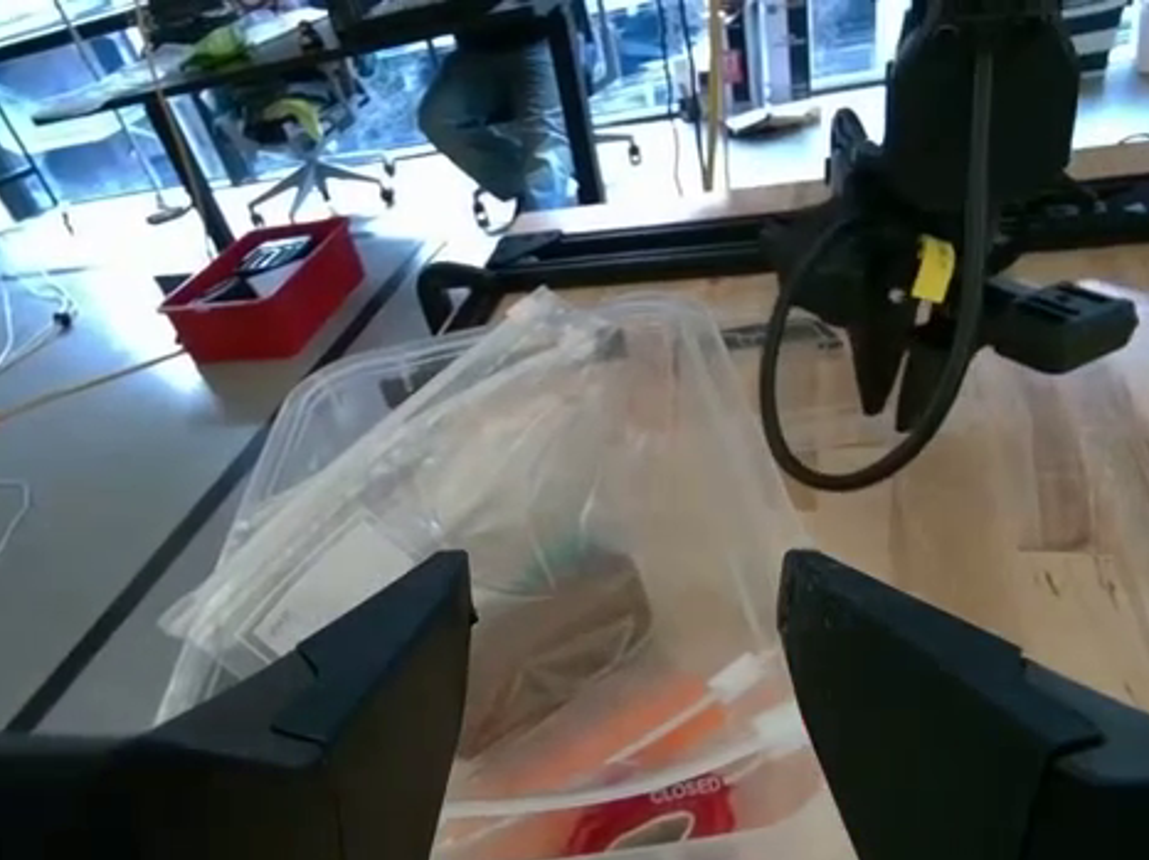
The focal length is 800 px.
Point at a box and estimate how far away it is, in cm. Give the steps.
Location: (265, 328)
Edge pixels: (193, 356), (349, 230)
Span in the image = √((349 − 193)² + (356 − 230)²) = 201 px
True span ≈ 69.1 cm
Depth = focal length × true span / span in the image = 800 × 69.1 / 201 = 275.0 cm
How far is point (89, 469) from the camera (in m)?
2.265
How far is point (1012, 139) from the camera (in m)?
0.288
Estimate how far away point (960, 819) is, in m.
0.064
